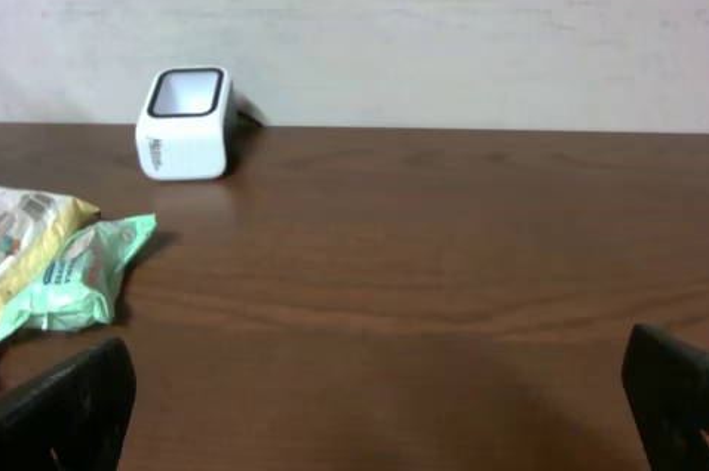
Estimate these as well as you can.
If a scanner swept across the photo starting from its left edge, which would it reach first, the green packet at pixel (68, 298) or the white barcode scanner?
the green packet
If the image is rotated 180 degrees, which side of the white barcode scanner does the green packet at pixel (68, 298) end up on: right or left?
right
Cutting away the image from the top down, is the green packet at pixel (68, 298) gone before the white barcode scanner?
no
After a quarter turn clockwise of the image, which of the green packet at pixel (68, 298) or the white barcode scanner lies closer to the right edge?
the white barcode scanner
